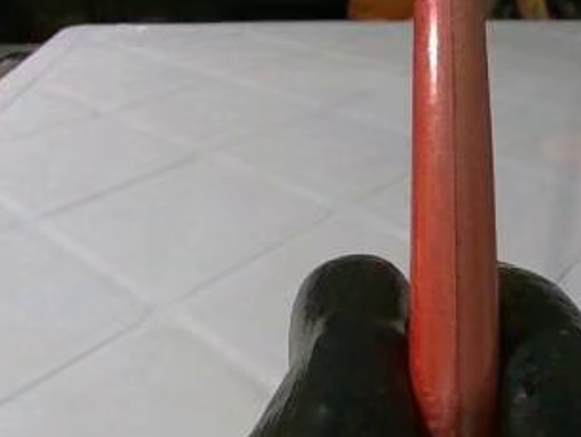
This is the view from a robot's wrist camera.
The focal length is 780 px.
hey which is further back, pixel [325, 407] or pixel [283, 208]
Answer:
Pixel [283, 208], I'd say.
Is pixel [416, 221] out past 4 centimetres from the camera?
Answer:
Yes
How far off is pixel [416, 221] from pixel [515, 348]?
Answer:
roughly 1.6 centimetres
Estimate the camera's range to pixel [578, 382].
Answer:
It's 6.2 centimetres away.
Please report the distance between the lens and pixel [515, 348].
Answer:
Roughly 6.8 centimetres.
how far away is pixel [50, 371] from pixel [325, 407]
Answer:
Around 21.5 centimetres.
